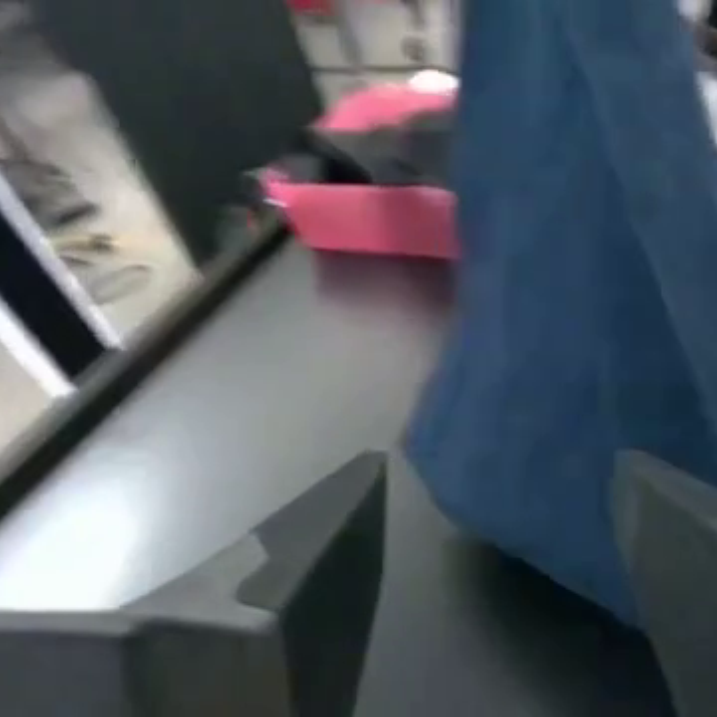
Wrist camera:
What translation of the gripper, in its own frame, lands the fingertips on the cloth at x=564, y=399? right: 30 millimeters; down: 29 millimeters; forward: 103 millimeters
